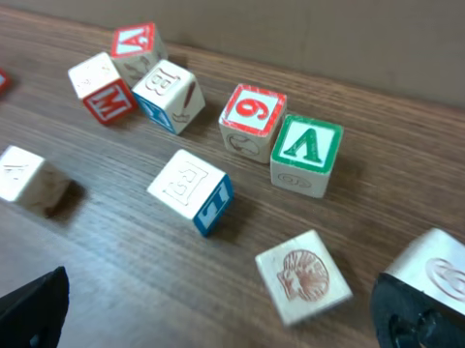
Query: Let me know the depth of the pale cube located at [23, 179].
A. 7.2 in
B. 20.8 in
C. 35.5 in
D. 12.2 in
Result: A
Query: To center the gripper on the pale cube located at [23, 179], go left or right?
A. left
B. right
Result: A
